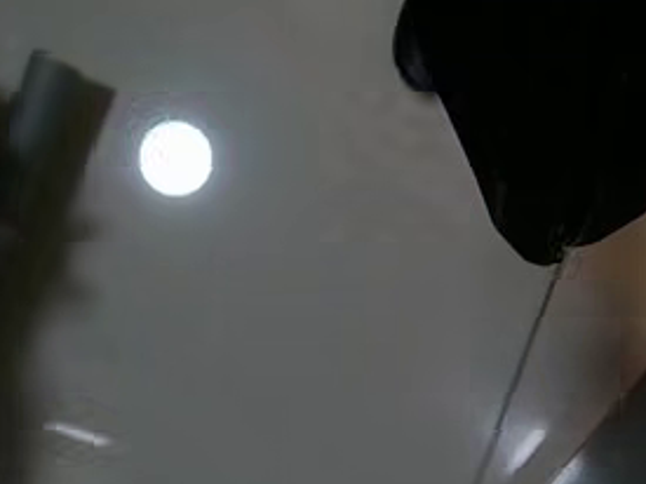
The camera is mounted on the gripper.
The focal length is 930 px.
Q1. What's the distance to the point at column 494, row 386 from the camera position in cm?
A1. 68.0

Q2. what depth is the point at column 323, row 130 at
(Unit: cm)
A2. 66.4

Q3. distance the point at column 184, row 116 and the point at column 555, row 449
(Unit: cm)
A3. 35.8

